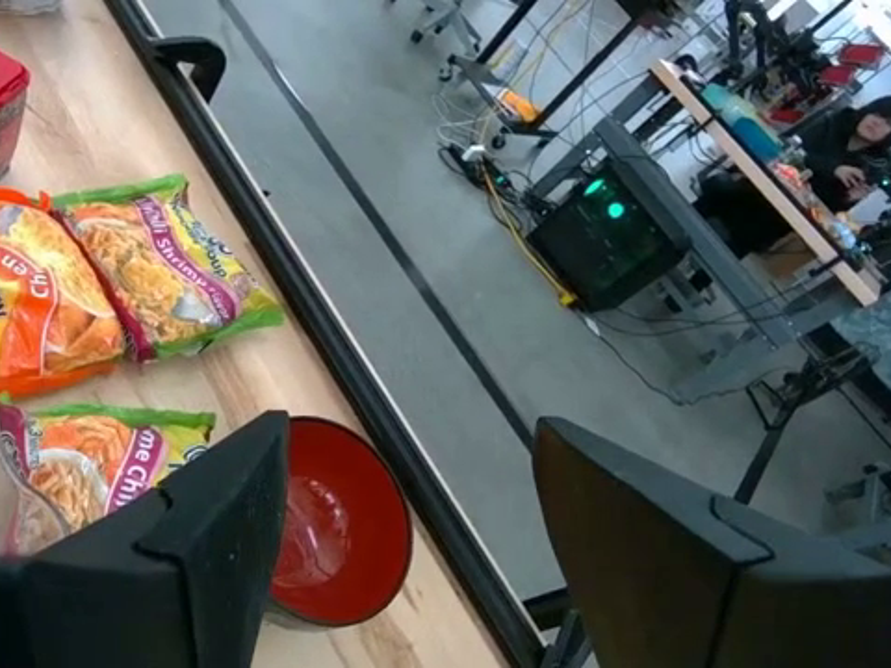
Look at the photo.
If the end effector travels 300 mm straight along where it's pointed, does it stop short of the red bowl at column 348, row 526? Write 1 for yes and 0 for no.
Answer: 0
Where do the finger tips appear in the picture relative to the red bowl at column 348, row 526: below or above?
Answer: above
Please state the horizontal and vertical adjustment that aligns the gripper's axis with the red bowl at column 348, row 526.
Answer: 0.017 m left, 0.175 m down
